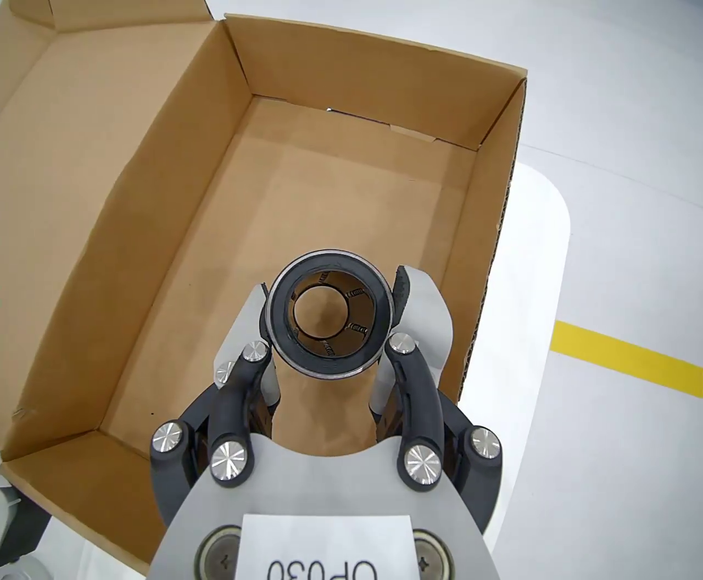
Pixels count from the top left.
| the point at (560, 275) camera range | 0.189 metres. |
| distance camera to the point at (422, 229) | 0.201 metres. |
| distance the point at (433, 311) to the point at (422, 229) | 0.119 metres. |
